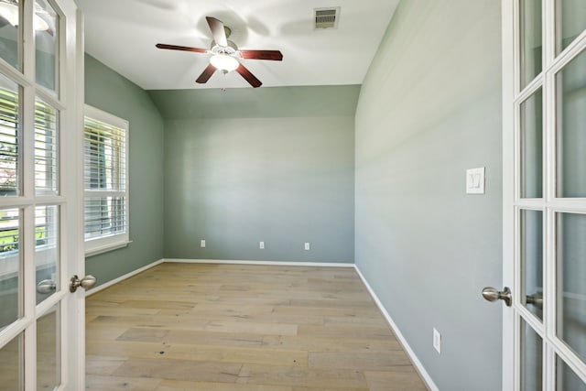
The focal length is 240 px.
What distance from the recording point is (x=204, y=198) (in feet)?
13.7

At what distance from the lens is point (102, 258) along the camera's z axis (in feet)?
9.81

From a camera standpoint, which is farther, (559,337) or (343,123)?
(343,123)

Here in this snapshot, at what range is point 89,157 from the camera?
2.90m

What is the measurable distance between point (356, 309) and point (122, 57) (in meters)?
3.96

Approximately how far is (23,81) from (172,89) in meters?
3.52

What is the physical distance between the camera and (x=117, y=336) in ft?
6.60

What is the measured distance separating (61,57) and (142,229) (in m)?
3.40

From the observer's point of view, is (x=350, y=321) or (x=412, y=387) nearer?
(x=412, y=387)

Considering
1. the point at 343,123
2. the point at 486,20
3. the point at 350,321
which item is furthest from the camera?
the point at 343,123

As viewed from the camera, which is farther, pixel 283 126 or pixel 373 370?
pixel 283 126

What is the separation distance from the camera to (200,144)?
13.7 feet

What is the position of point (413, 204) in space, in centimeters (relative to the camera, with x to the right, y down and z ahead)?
(87, 7, 171)

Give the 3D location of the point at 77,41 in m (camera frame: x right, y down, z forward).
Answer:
(-0.89, -0.63, 0.97)

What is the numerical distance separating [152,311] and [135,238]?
1.58 meters

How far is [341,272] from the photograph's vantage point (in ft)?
12.2

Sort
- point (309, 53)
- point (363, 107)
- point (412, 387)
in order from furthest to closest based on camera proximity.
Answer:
point (363, 107), point (309, 53), point (412, 387)

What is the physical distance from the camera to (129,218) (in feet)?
11.3

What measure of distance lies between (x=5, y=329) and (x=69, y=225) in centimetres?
36

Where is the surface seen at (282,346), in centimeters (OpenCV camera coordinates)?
(-8, 119, 187)

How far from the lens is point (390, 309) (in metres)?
2.16

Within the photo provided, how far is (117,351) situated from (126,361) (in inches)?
7.1

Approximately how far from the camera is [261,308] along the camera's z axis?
2.50 meters
